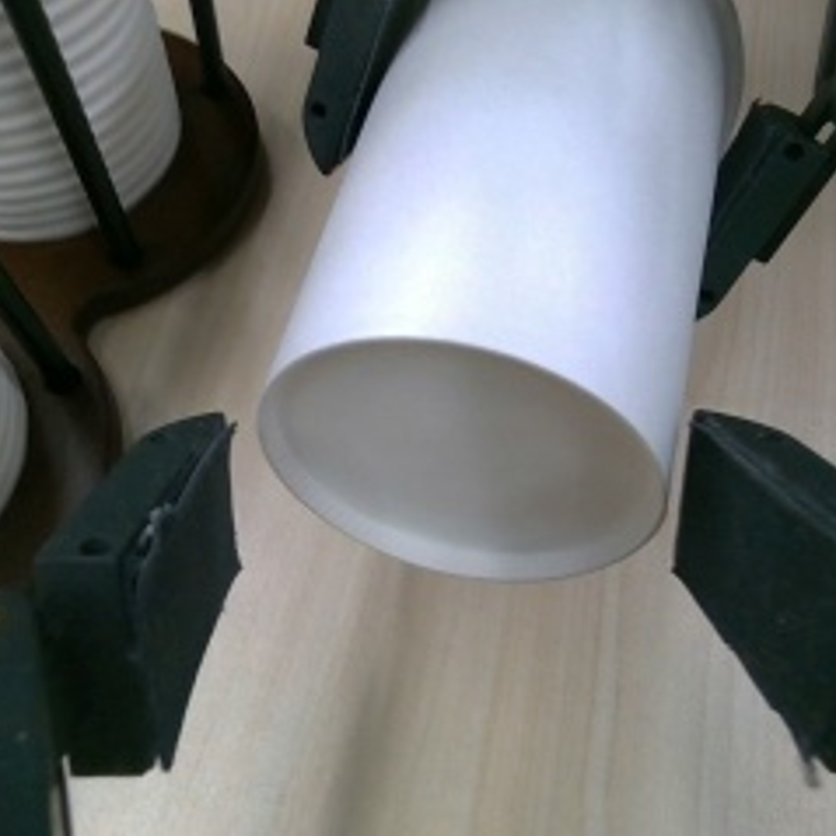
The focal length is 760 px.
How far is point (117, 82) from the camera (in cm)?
17.6
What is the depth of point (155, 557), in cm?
7.1
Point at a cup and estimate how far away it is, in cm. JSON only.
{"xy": [473, 393], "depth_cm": 8.7}
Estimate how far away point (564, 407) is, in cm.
8.5
